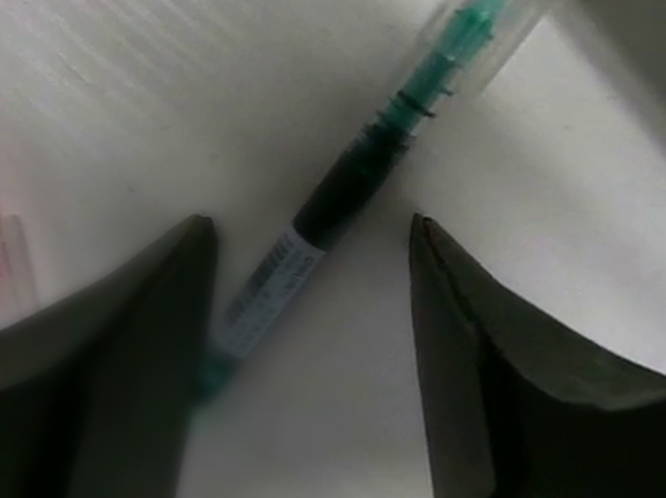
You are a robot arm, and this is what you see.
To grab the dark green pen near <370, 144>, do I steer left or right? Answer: right
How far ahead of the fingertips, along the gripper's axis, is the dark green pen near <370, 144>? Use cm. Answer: 0.8
